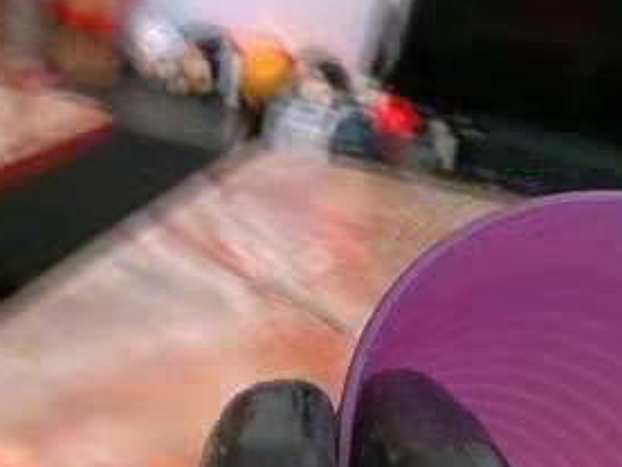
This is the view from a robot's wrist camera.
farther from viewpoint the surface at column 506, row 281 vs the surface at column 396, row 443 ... The surface at column 506, row 281.
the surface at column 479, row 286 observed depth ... 12 cm.
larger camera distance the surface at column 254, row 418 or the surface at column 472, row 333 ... The surface at column 472, row 333.
